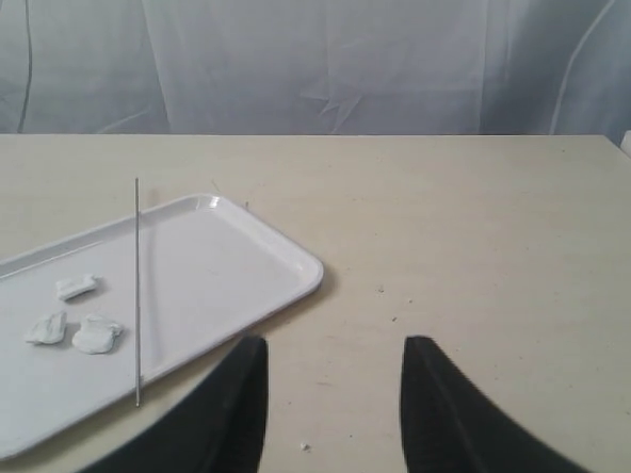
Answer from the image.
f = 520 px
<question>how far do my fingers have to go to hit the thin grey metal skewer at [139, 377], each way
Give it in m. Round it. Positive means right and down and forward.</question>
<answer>[-0.12, 0.13, 0.18]</answer>
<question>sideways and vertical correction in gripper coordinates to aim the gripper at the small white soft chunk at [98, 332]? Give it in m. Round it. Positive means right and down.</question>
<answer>[-0.16, 0.12]</answer>
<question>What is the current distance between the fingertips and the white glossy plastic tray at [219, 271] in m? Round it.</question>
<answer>0.33</answer>
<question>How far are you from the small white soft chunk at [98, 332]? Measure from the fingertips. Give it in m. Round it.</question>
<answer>0.29</answer>
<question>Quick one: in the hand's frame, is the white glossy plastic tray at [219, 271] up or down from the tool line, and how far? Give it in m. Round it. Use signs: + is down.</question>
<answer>0.11</answer>
